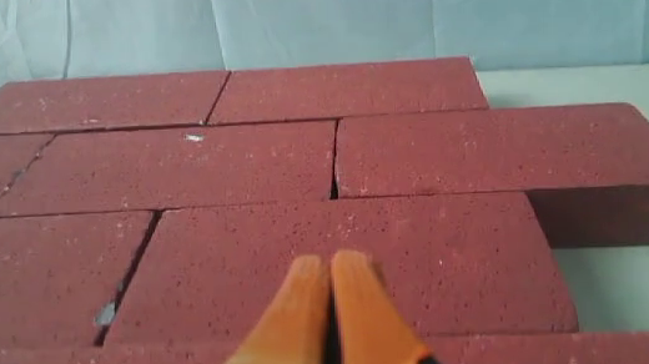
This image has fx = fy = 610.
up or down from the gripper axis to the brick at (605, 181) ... down
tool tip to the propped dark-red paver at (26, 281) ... 30.5cm
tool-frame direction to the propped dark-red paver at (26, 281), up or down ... down
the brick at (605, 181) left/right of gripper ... right
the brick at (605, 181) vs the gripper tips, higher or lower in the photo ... higher
